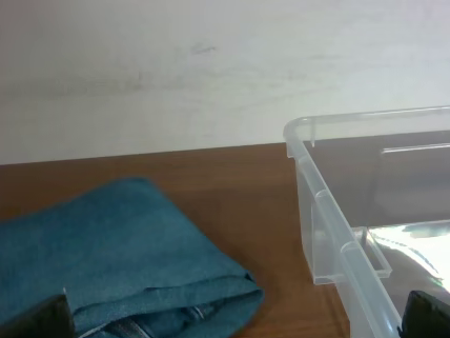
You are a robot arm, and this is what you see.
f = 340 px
Distance from the claw tips to the light grey-blue cloth at <109, 247> is estimated at 24.5 cm.
